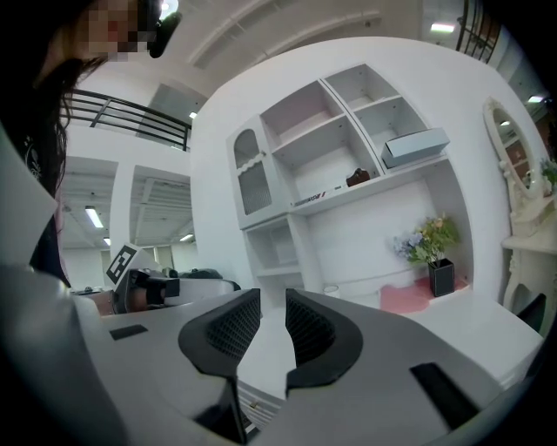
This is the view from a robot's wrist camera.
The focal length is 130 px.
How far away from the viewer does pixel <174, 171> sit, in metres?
1.471 metres
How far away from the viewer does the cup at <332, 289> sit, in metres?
0.593 metres
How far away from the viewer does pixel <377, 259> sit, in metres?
0.573 metres
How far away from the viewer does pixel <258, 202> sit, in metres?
0.644 metres
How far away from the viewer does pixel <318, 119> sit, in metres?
0.727 metres
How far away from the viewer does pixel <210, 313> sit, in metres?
0.064 metres
